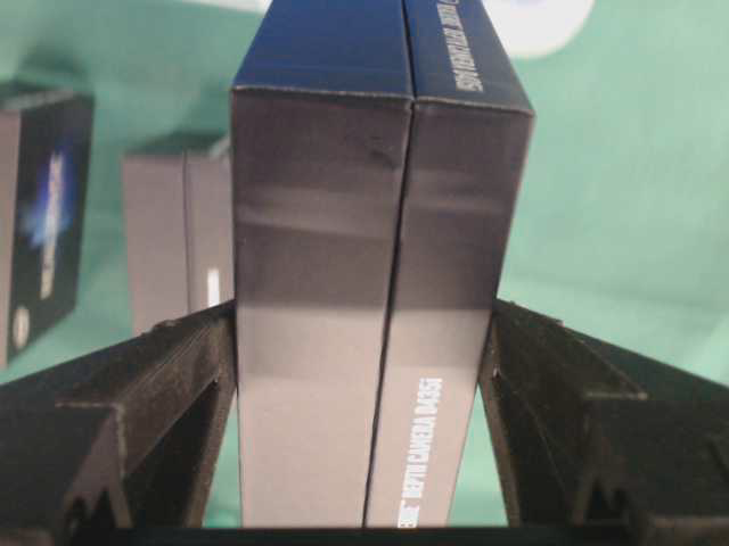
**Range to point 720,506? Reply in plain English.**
Estimated at 0.077 metres.

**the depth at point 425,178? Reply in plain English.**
Roughly 0.114 metres.

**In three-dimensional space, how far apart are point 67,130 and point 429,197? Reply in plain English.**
The distance is about 0.348 metres.

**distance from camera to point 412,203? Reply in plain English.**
Somewhere near 0.117 metres.

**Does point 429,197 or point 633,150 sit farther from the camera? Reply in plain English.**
Point 633,150, I'd say.

